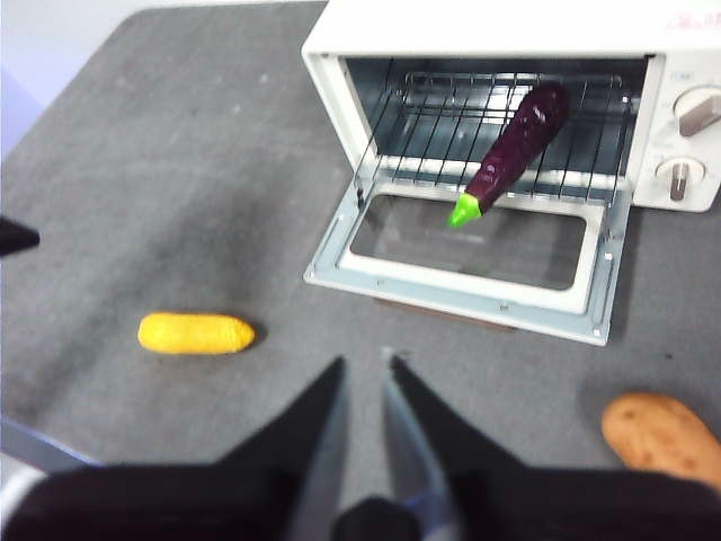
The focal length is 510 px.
Estimate the eggplant's real width, not how big it looks in the image.
[A] 6.4 centimeters
[B] 11.3 centimeters
[C] 3.6 centimeters
[C]

Estimate the corn's real width, not how big it looks in the image.
[A] 8.7 centimeters
[B] 18.5 centimeters
[C] 39.2 centimeters
[D] 4.1 centimeters
[D]

Identify whichever of the corn and the eggplant lies farther from the camera.
[A] the corn
[B] the eggplant
[A]

I need the actual distance from the brown potato at (651, 431) to the eggplant at (542, 113), not the on-screen one.
[A] 26.9 centimeters
[B] 132.2 centimeters
[C] 77.7 centimeters
[D] 45.7 centimeters
[A]

how long is the thing, the eggplant
[A] 14.3 centimeters
[B] 29.9 centimeters
[C] 20.7 centimeters
[D] 9.9 centimeters
[A]

What does the corn measure lengthwise?
[A] 6.1 centimeters
[B] 2.9 centimeters
[C] 1.4 centimeters
[D] 13.0 centimeters
[D]

